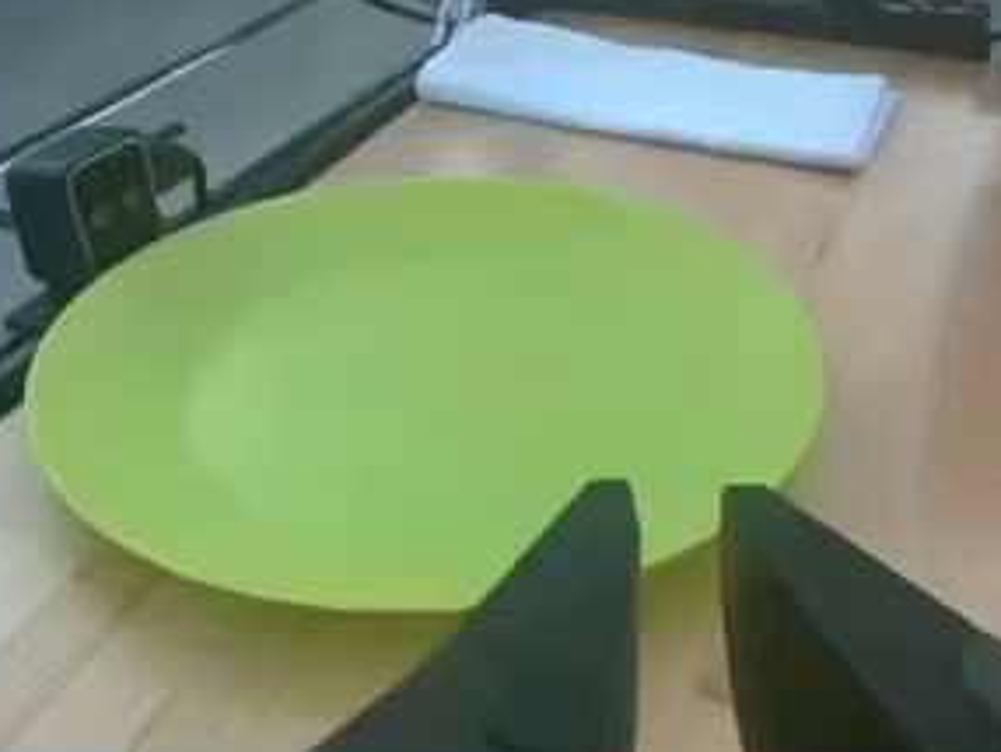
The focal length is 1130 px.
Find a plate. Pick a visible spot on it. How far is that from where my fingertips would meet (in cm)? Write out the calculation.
Where the fingertips would meet: pixel (671, 557), depth ≈ 10.9 cm
Plate: pixel (411, 389), depth ≈ 37.6 cm
Forward = object depth - fingertip depth = 37.6 - 10.9 = 26.7 cm
Right of the fingertips ≈ -6.1 cm
Down from the fingertips ≈ -1.0 cm
Straight-line distance = sqrt(forward^2 + right^2 + down^2) = sqrt(26.7^2 + (-6.1)^2 + (-1.0)^2) = 27.4 cm
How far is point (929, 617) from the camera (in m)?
0.078
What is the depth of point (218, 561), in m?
0.292
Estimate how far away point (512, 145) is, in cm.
55.5
